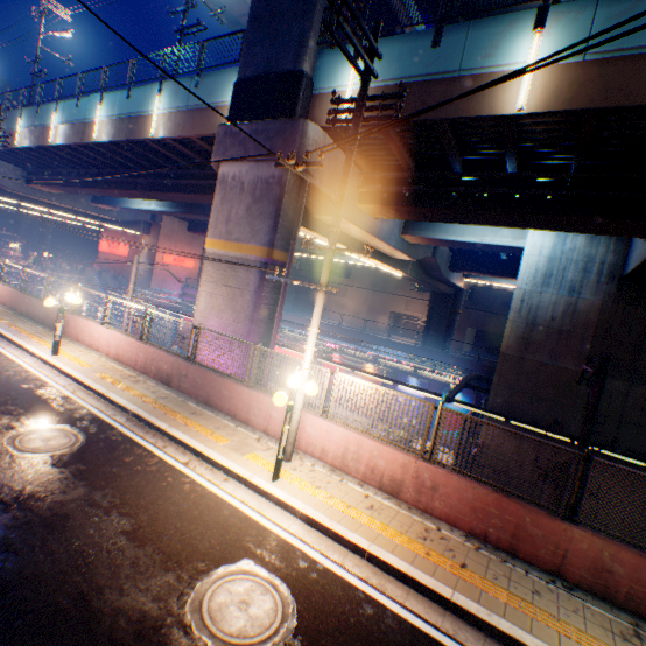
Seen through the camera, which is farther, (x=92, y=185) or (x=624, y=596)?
(x=92, y=185)

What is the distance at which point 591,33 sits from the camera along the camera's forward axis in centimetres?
851

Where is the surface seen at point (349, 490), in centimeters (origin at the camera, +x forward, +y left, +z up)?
(809, -56, -358)

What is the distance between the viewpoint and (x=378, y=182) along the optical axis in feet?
48.6

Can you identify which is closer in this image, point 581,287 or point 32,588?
point 32,588

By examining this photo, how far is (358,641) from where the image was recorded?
4.84m

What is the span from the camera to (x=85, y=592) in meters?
4.65

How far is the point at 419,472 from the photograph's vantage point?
788 cm

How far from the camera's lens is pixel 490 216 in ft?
43.4

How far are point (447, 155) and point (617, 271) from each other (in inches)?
357

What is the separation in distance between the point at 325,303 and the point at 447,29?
50054 millimetres

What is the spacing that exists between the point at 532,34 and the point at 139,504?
44.1ft

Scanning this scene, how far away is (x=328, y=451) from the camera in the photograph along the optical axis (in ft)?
29.5

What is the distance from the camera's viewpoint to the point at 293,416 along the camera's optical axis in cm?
869

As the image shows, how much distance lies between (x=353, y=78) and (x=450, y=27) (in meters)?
2.93

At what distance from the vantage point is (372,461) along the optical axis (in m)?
8.42

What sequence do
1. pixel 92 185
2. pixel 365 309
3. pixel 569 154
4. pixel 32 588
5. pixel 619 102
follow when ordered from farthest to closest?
pixel 365 309 > pixel 92 185 > pixel 569 154 > pixel 619 102 > pixel 32 588

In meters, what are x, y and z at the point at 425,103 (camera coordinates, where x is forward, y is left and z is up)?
(10.45, -2.87, 6.19)

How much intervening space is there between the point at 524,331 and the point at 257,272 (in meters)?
12.2

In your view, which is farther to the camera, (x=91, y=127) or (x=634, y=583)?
(x=91, y=127)

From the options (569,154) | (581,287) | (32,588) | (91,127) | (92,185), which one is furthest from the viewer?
(92,185)

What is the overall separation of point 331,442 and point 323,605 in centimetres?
384

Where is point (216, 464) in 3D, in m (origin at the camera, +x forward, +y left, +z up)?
(8.15, 2.32, -3.08)
